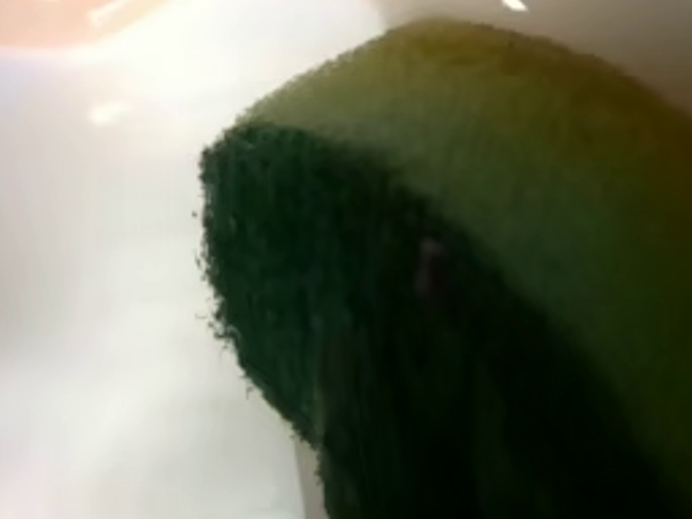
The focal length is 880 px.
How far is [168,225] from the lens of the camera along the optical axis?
0.346 ft

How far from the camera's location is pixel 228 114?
10.1 cm

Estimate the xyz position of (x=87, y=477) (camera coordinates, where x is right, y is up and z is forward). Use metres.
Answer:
(-0.032, -0.028, 0.114)

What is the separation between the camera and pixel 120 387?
0.111 meters

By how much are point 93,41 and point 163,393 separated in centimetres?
4.2

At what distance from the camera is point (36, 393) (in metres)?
0.115

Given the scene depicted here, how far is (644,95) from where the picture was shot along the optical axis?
87mm

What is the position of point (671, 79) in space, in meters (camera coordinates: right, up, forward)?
(0.033, 0.018, 0.086)

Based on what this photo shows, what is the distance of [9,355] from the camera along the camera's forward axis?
0.381 feet

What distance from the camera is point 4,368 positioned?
117 mm

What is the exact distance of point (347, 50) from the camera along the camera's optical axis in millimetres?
96

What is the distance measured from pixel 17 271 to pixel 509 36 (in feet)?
0.220

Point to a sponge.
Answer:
(663, 358)
